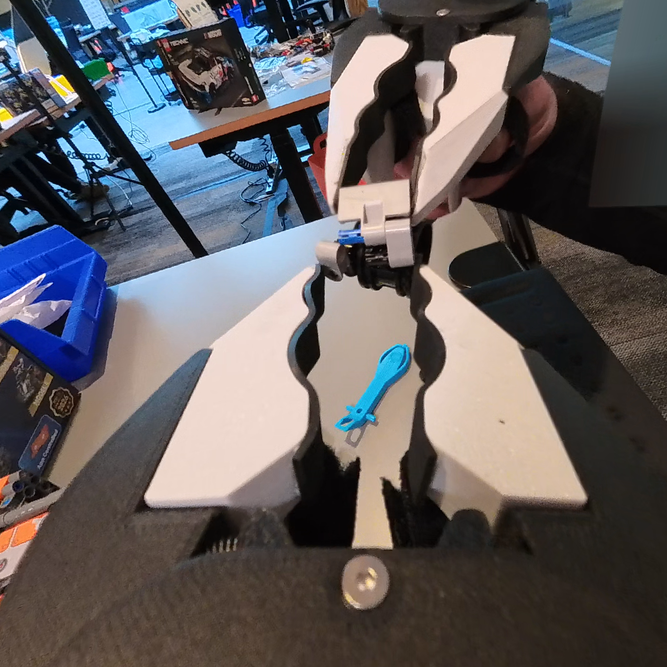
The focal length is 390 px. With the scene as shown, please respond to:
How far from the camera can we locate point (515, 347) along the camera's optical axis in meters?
0.090

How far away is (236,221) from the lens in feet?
7.686

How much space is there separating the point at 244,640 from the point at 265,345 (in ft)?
0.191

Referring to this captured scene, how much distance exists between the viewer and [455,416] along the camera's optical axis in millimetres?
75

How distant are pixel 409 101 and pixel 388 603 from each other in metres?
0.199

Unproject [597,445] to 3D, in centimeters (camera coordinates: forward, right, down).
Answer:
(6.8, 4.7, 2.0)

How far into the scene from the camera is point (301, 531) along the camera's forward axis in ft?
0.887

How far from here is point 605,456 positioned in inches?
2.60

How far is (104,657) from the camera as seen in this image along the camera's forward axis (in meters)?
0.048

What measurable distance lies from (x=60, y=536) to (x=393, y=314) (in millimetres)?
344

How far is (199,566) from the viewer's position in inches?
2.15

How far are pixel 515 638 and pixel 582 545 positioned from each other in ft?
0.061

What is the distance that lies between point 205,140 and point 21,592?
1734mm

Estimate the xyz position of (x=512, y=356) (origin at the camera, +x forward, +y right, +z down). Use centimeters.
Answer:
(8.7, 4.2, 0.5)

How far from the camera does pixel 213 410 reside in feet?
0.265

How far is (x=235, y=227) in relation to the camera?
229.4 cm

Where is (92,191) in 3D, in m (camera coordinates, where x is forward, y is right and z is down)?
(3.023, -1.748, -1.064)
